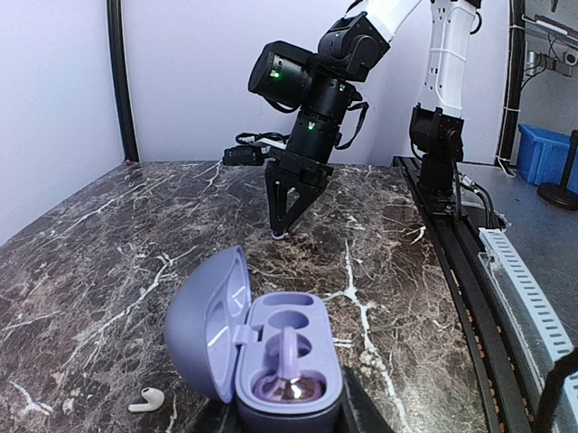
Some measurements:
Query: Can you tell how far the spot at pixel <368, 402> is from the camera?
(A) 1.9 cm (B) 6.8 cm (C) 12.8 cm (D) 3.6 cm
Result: B
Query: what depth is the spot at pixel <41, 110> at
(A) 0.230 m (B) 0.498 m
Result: B
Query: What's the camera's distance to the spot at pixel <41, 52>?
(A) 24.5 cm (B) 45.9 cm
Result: B
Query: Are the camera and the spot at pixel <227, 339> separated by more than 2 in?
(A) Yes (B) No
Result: A
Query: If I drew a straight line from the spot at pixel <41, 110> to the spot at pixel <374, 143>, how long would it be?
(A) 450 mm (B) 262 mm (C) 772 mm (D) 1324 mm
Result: C
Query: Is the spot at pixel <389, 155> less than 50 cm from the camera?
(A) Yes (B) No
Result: B
